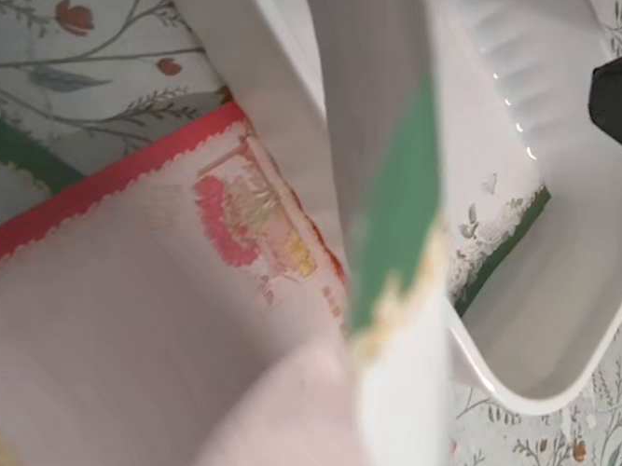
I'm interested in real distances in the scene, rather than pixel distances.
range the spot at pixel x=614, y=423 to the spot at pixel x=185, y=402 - 26.9 cm
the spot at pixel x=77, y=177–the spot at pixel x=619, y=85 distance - 16.6 cm
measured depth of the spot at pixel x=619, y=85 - 15.2 cm
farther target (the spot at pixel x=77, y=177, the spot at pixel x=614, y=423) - The spot at pixel x=614, y=423
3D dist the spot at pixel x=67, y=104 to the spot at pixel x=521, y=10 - 20.0 cm
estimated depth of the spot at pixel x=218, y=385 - 21.9 cm
